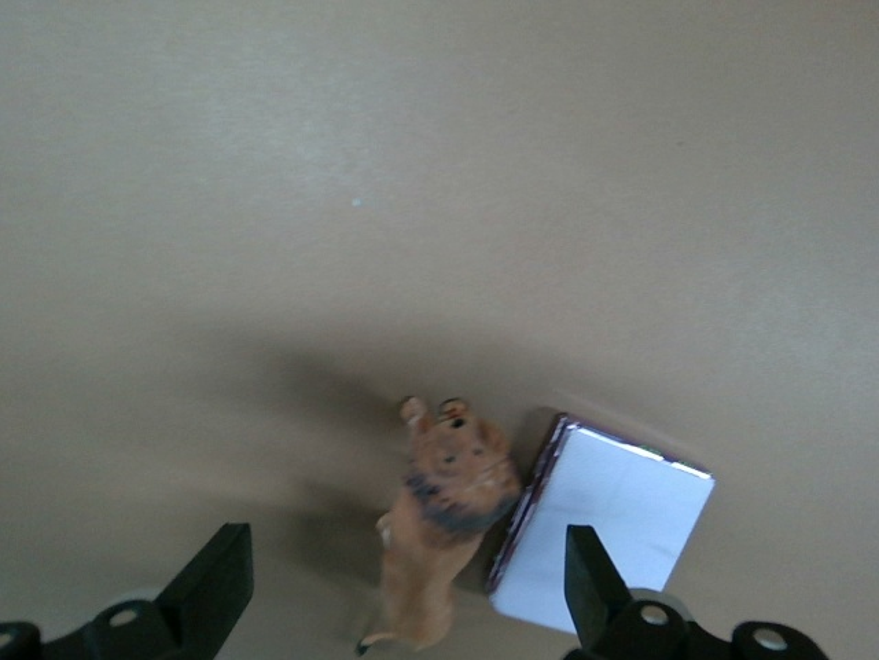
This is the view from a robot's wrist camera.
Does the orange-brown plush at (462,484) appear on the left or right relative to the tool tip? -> right
